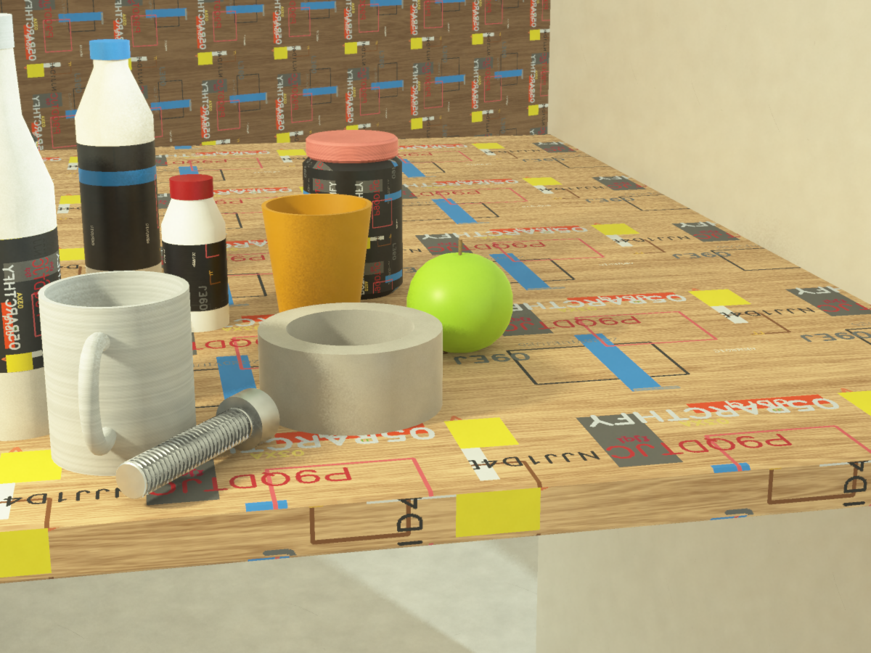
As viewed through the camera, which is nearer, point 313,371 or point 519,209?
point 313,371

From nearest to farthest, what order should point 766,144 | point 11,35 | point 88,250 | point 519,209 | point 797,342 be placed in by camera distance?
point 11,35, point 797,342, point 88,250, point 766,144, point 519,209

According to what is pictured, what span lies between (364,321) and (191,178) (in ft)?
0.638

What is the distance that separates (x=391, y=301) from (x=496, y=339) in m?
0.155

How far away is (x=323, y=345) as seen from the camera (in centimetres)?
80.3

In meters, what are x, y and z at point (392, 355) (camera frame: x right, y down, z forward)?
(-0.024, 0.016, 0.794)

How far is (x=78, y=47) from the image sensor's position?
450.7 centimetres

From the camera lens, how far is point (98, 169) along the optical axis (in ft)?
3.548

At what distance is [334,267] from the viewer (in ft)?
3.173

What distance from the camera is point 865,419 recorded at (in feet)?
2.710

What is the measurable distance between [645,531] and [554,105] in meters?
0.584

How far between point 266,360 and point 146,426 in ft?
0.320

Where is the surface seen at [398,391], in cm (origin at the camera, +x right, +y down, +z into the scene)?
(-2.1, 3.7, 80.2)

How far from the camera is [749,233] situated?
1.274 metres

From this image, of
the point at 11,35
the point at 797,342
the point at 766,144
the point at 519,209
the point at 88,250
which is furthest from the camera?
the point at 519,209

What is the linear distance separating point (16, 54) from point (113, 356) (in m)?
3.927

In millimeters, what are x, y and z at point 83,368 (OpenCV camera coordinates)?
(-172, 21, 694)

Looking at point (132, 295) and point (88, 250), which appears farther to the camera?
point (88, 250)

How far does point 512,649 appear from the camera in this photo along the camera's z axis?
227.2cm

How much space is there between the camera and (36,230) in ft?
2.532

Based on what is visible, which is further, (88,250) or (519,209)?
(519,209)

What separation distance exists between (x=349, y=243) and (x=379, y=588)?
5.241 ft

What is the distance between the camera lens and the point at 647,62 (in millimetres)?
1504
